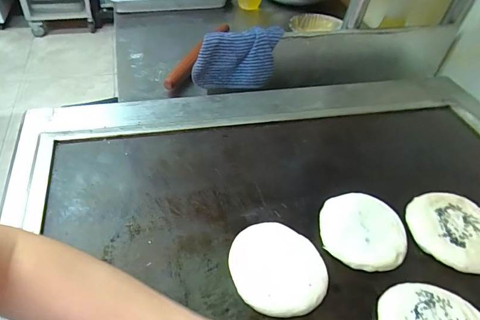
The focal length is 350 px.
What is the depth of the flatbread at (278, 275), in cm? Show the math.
Edges: (229, 270), (327, 270)
Real size ~ 12.2 cm
Apparent size = 327 - 229 = 98 px
Depth = focal length * real size / apparent size = 350 * 12.2 / 98 = 43.6 cm
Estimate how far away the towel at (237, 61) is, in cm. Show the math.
Edges: (192, 65), (273, 64)
Real size ~ 17.0 cm
Apparent size = sqrt((273 - 192)**2 + (65 - 64)**2) = 81 px
Depth = focal length * real size / apparent size = 350 * 17.0 / 81 = 73.5 cm
